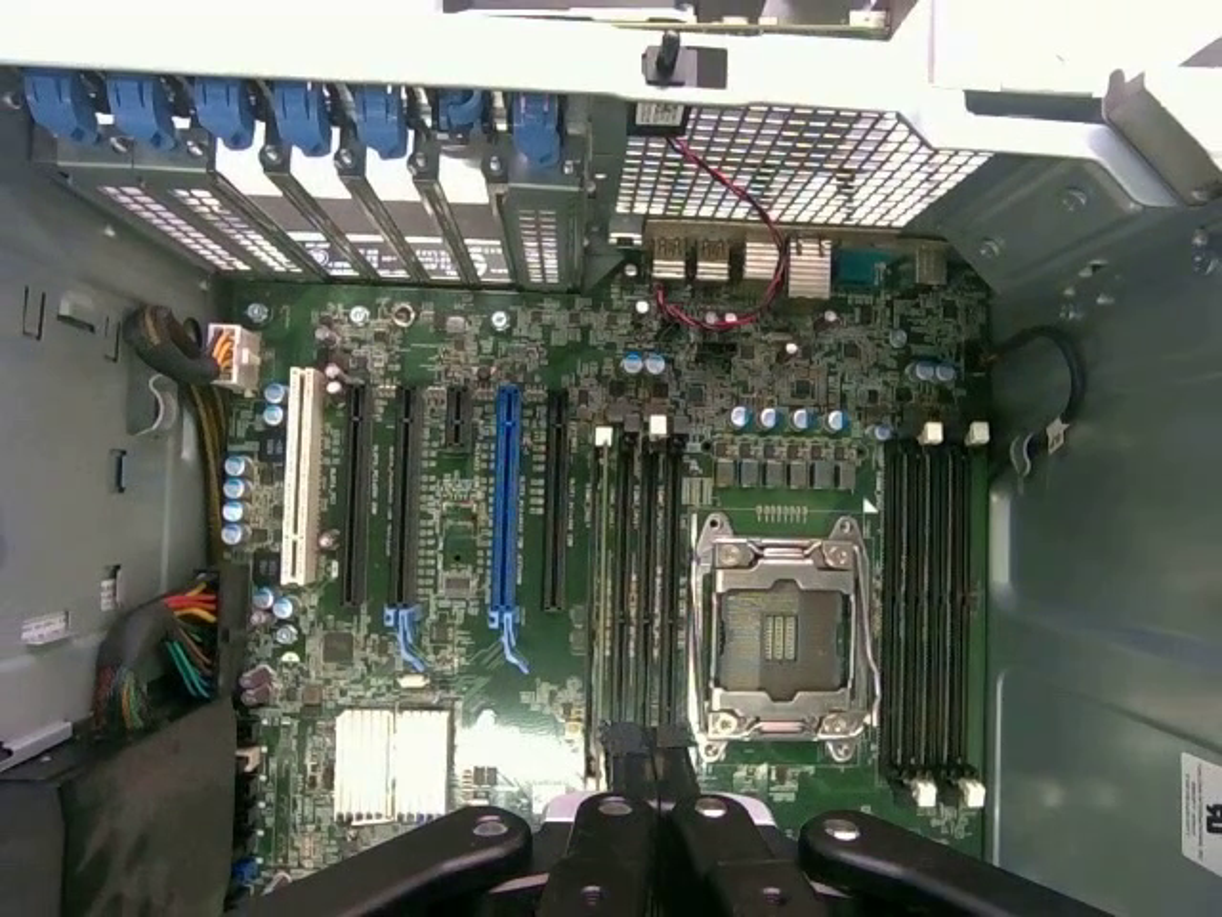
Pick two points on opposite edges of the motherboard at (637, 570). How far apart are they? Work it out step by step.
Actual size ≈ 30.9 cm
Endpoints: (252, 585), (983, 557)
Apparent size = √((983 − 252)² + (585 − 557)²) = 732 px
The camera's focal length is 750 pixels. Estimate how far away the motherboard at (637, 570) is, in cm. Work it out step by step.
Depth = focal length × actual size ÷ apparent size = 750 × 30.9 ÷ 732 = 31.7 cm
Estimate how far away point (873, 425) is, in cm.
32.5
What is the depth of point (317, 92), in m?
0.19
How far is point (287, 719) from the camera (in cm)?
30.7
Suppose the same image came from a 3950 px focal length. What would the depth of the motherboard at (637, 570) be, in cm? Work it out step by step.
Depth = focal length × actual size ÷ apparent size = 3950 × 30.9 ÷ 732 = 166.7 cm
